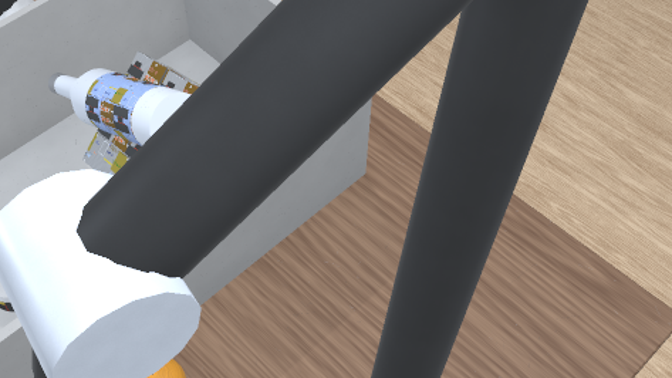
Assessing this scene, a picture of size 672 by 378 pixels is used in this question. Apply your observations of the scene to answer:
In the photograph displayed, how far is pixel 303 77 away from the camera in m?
0.359

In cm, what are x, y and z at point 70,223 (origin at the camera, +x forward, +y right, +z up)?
(39.8, -12.6, -1.6)

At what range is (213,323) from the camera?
3.578 ft

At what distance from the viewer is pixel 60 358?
1.227 feet

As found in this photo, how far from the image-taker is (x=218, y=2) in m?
1.233

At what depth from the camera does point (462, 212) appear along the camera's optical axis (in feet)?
1.759

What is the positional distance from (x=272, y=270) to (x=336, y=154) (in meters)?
0.177

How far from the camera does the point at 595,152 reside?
233.1cm

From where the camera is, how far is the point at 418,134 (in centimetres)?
127.9

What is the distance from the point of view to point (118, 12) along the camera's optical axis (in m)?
1.226

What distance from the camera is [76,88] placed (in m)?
1.067

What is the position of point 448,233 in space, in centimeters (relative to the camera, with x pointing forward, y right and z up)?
(55.6, 7.2, -2.9)

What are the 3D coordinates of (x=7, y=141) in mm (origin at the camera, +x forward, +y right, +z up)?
(1219, -479, 69)
